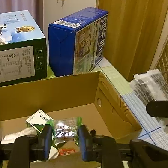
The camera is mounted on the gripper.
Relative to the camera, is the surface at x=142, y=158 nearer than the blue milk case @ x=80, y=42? yes
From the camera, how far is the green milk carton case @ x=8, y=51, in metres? 0.385
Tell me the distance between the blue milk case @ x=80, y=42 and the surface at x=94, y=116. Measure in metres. 0.229
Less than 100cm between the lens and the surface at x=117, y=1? yes
